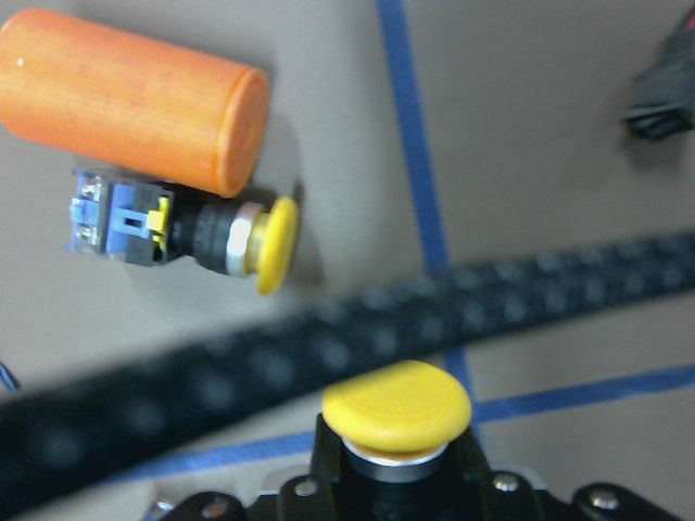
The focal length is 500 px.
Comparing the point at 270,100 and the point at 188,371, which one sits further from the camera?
the point at 270,100

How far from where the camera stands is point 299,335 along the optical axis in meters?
0.155

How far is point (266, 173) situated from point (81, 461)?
0.419 ft

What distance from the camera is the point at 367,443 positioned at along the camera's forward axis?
0.123 meters

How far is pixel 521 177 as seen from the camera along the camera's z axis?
0.201m

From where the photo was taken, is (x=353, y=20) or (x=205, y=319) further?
(x=205, y=319)

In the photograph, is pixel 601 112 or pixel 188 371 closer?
pixel 188 371

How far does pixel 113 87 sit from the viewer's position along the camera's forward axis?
16.0cm

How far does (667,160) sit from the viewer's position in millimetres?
197

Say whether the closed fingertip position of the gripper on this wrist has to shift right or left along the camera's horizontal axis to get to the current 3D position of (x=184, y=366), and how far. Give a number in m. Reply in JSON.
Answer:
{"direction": "left", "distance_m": 0.057}

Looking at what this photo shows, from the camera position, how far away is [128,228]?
180 mm

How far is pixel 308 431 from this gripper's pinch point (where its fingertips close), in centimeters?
7.4

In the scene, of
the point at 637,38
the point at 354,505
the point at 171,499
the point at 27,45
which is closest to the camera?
the point at 354,505

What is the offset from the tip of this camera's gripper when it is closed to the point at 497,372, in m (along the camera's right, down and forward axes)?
(0.051, -0.010, 0.055)

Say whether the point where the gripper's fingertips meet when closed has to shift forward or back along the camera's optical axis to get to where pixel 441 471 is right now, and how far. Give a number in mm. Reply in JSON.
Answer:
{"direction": "back", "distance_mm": 33}

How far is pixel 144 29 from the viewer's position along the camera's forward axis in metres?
0.201

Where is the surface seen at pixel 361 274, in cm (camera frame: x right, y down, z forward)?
(0.4, 0.5, 21.2)

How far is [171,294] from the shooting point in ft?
0.715

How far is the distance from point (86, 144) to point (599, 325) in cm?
20.9

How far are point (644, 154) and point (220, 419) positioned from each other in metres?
0.183

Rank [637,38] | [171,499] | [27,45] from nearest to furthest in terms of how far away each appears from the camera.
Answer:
[27,45] → [637,38] → [171,499]

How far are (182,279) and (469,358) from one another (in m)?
0.128

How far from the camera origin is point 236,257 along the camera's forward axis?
0.183 meters

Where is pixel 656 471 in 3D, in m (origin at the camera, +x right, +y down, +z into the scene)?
(0.134, 0.092, 0.220)

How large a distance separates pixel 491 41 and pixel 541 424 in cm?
16.0

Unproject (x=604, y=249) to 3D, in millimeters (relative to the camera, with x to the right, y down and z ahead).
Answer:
(103, -5, 204)

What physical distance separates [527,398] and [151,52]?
0.647ft
